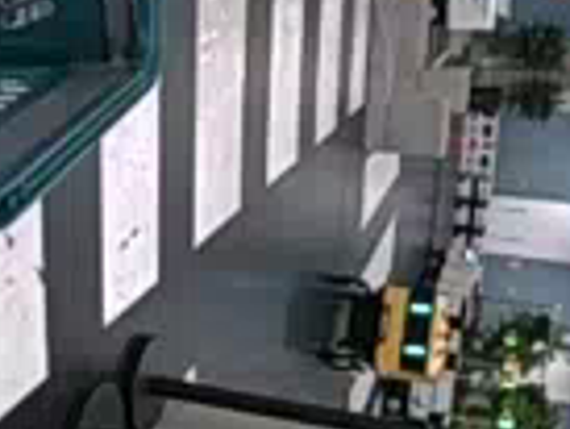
1. Relative to the camera, is point x=168, y=97 nearer than point x=6, y=414?
A. No
B. Yes
A
2. Check whether the distance from the camera to point x=405, y=160 exceeds 6.6m.
A. Yes
B. No
A
3. How far away does point x=405, y=110 sit from the point where this was shot?
A. 13.51m
B. 6.59m
B
4. Distance of point x=405, y=160 relative to point x=459, y=177?
A. 3.38m
B. 2.28m
C. 1.53m
D. 5.02m
D
5. Would you say point x=459, y=177 lies more than 33m from where the camera is?
A. Yes
B. No
B
6. Can you tell how far point x=235, y=281 is from the camera?
A. 3.76m
B. 1.88m
A
7. What's the z-distance of point x=180, y=135 from the camera?
A. 2.94m
B. 4.55m
A
8. What distance is there between point x=405, y=110 and point x=235, y=281?
A. 3.18m
B. 1.69m
A
